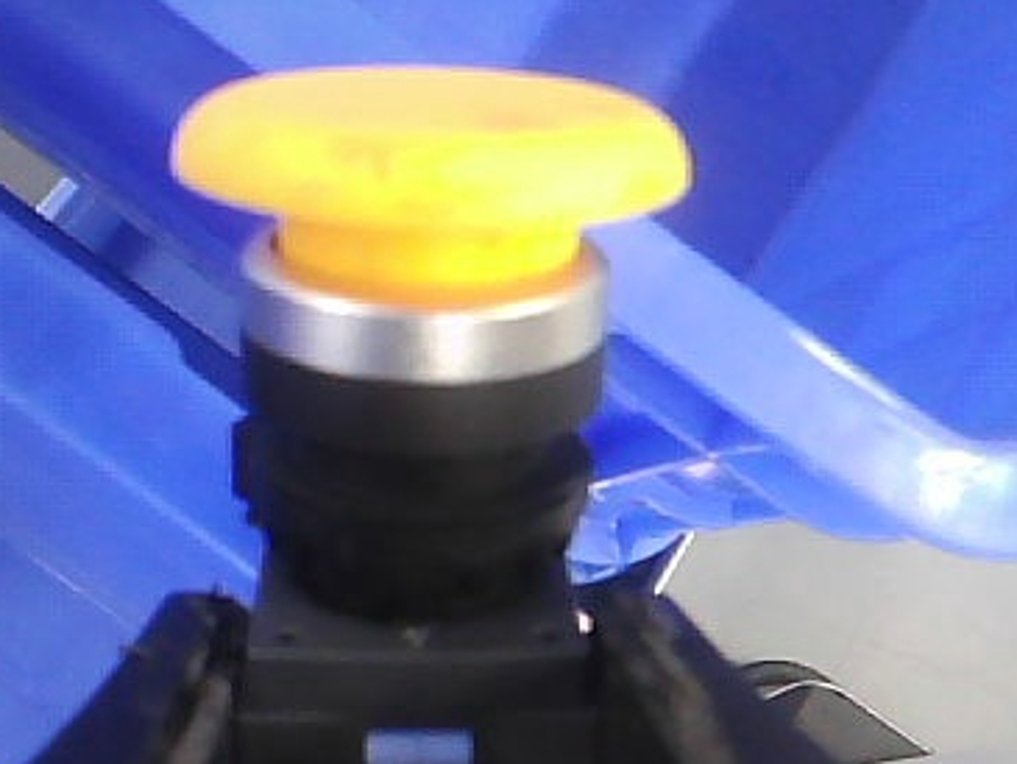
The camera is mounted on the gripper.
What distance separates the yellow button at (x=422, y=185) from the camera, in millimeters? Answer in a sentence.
In camera coordinates, the yellow button at (x=422, y=185) has a depth of 96 mm.
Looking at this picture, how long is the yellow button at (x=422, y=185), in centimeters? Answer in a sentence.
Along its longest axis, the yellow button at (x=422, y=185) measures 3.8 cm.
